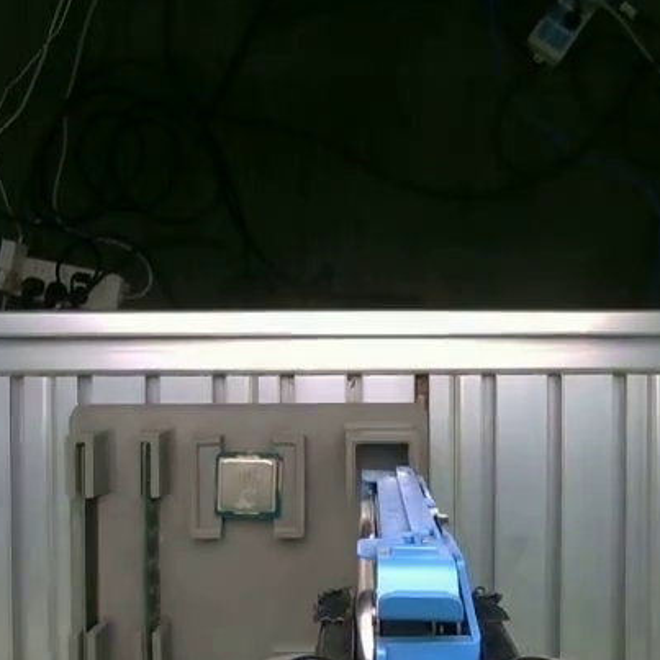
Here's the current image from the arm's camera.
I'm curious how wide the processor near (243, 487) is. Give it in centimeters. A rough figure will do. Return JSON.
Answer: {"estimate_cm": 4}
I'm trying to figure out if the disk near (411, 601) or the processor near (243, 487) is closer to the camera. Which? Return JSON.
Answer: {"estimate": "disk"}
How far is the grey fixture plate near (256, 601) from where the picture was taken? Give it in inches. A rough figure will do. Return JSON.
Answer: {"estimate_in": 15}
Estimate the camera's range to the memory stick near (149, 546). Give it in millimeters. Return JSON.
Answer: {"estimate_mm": 355}
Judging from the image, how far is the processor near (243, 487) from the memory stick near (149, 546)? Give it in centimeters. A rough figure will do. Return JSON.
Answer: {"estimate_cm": 6}
